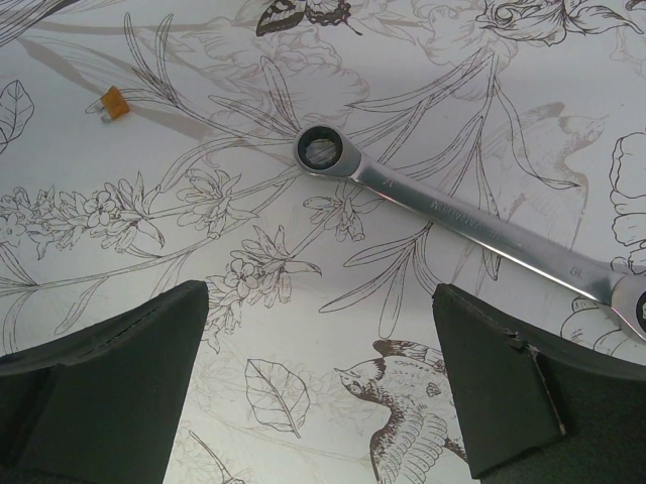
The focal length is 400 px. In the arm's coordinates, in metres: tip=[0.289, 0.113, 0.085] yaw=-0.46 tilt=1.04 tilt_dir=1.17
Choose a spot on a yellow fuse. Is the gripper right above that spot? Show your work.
Yellow fuse: at (115, 106)
Spot straight below the gripper: (329, 298)
Gap right in the image ≈ -0.136 m
Gap up in the image ≈ 0.121 m
Image right, in the arm's axes = (cos(yaw), sin(yaw)) = (cos(-0.46), sin(-0.46)) = (0.896, -0.444)
Image up, in the arm's axes = (-sin(yaw), cos(yaw)) = (0.444, 0.896)
Move = gap right · image right + gap up · image up = -0.136 · (0.896, -0.444) + 0.121 · (0.444, 0.896) = (-0.068, 0.169) m
New position = tip + move = (0.289, 0.113) + (-0.068, 0.169) = (0.221, 0.282) m
Distance to move = √((-0.068)² + 0.169²) = 0.182 m
Lined up (within 0.02 m)? 0.182 ≥ 0.02, so no
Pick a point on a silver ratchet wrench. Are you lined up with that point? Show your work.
Silver ratchet wrench: at (618, 292)
Spot straight below the gripper: (329, 298)
Gap right in the image ≈ 0.152 m
Gap up in the image ≈ 0.003 m
Image right, in the arm's axes = (cos(yaw), sin(yaw)) = (cos(-0.46), sin(-0.46)) = (0.896, -0.444)
Image up, in the arm's axes = (-sin(yaw), cos(yaw)) = (0.444, 0.896)
Move = gap right · image right + gap up · image up = 0.152 · (0.896, -0.444) + 0.003 · (0.444, 0.896) = (0.138, -0.065) m
New position = tip + move = (0.289, 0.113) + (0.138, -0.065) = (0.427, 0.048) m
Distance to move = √(0.138² + (-0.065)²) = 0.153 m
Lined up (within 0.02 m)? 0.153 ≥ 0.02, so no
